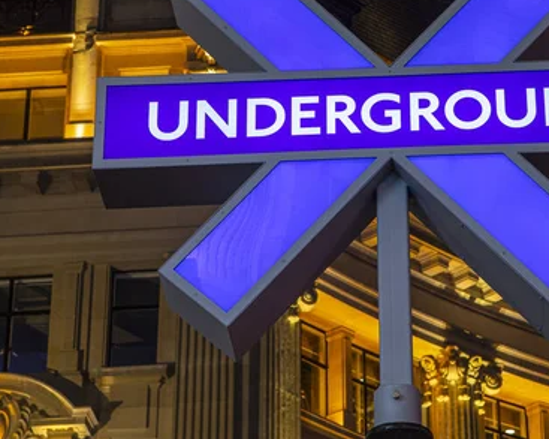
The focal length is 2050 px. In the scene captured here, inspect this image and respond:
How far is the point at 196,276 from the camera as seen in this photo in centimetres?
1213

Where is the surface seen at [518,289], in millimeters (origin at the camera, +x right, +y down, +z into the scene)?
(1443, 416, 12121)

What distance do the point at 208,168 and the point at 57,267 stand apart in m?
28.2

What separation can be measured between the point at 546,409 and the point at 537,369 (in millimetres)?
1578

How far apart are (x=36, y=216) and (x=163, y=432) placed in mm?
5625

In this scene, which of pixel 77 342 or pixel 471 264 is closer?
pixel 471 264

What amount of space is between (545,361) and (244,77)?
37.1 metres

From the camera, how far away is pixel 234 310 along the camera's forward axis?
12.0 metres

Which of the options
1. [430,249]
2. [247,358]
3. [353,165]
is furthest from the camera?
[430,249]

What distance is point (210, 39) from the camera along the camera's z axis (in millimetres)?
13561

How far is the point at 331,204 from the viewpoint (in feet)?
40.4

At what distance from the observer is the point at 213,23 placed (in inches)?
523

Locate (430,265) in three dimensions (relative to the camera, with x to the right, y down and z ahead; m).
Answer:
(3.51, 1.05, 46.31)

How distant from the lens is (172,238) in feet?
132

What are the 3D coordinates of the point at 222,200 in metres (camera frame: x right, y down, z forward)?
(-0.33, -0.12, 12.99)

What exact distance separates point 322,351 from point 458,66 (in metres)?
32.5

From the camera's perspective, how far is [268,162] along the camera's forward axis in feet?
40.9

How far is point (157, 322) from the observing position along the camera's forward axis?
39635 millimetres

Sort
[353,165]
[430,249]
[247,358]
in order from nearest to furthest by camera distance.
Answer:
[353,165] < [247,358] < [430,249]

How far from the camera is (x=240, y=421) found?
1505 inches

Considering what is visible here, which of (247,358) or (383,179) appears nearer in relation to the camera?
(383,179)

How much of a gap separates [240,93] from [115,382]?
26591 mm

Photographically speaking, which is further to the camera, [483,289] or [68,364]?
[483,289]
